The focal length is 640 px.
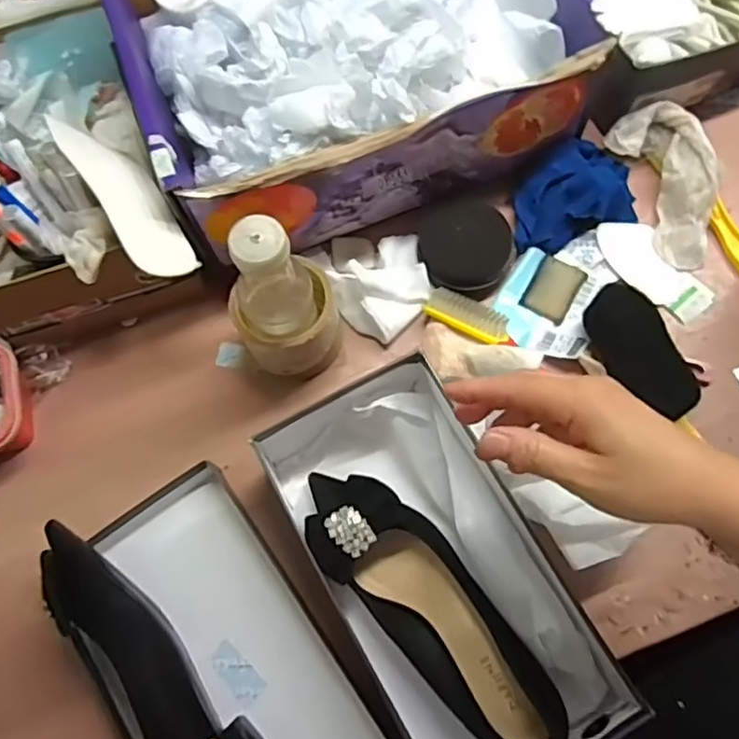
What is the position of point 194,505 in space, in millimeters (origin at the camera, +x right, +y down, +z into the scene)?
(-151, 117, 555)

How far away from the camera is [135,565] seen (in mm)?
531

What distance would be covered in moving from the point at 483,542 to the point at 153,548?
27.4 cm

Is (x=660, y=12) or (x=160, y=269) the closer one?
(x=160, y=269)

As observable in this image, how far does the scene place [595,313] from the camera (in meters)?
0.57

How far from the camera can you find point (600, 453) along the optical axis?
12.36 inches

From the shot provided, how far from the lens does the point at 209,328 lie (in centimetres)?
62.1

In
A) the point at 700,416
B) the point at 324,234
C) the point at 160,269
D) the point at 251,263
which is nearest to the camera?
the point at 251,263

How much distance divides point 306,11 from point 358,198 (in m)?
0.18

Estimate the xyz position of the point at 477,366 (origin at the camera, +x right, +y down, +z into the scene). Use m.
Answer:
(0.095, -0.003, 0.559)

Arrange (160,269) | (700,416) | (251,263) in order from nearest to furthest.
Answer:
(251,263), (160,269), (700,416)

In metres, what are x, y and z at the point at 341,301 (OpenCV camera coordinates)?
(-0.027, -0.065, 0.609)

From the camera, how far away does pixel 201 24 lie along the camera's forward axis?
580 mm

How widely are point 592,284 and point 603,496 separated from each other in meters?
0.35

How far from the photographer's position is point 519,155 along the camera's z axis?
0.62 m

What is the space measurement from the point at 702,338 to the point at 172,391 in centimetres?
49.7

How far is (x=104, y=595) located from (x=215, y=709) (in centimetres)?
12.3

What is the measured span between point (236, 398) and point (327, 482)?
0.412 ft

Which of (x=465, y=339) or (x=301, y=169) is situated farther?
(x=465, y=339)

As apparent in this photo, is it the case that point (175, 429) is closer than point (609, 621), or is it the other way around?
point (609, 621)

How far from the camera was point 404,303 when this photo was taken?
59.5 cm

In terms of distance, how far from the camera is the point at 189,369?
1.992 feet

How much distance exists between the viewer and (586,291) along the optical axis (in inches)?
24.08
